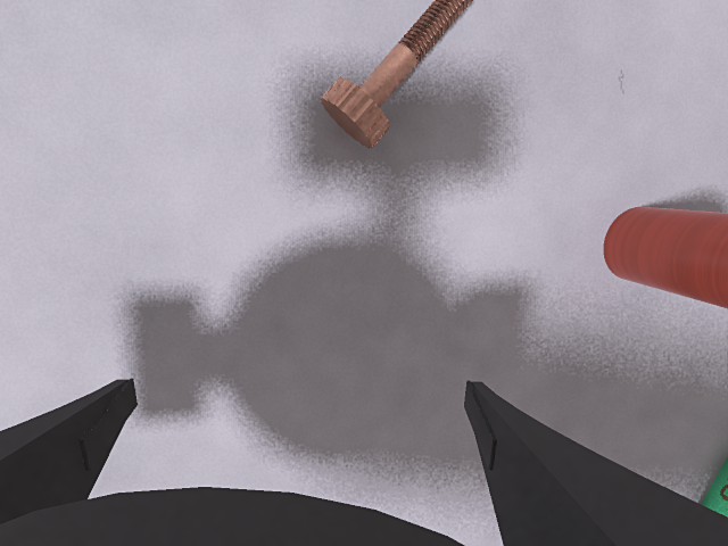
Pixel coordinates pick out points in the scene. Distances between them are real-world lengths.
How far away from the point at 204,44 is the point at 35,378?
0.106m

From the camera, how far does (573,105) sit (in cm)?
14.8

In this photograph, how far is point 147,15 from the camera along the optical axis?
12.0 centimetres

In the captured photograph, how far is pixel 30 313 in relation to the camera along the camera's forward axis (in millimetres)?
128

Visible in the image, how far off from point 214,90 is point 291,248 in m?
0.049

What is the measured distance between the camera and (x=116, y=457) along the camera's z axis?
14.1 centimetres

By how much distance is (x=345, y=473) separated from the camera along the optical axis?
15.8cm

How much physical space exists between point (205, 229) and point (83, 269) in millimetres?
35

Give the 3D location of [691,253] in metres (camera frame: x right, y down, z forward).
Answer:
(0.091, -0.006, 0.127)

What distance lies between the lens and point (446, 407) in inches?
6.33

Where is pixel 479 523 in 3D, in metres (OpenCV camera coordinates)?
(0.044, 0.095, 0.173)

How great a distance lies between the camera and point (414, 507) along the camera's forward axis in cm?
16.6

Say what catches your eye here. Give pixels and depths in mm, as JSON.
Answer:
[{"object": "bolt", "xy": [388, 75], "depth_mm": 122}]

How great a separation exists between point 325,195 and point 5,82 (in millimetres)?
86

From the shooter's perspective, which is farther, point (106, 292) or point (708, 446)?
point (708, 446)

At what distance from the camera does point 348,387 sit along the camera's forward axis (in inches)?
5.98

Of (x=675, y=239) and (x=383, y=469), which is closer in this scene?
(x=675, y=239)

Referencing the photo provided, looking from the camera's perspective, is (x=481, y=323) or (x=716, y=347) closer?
(x=481, y=323)
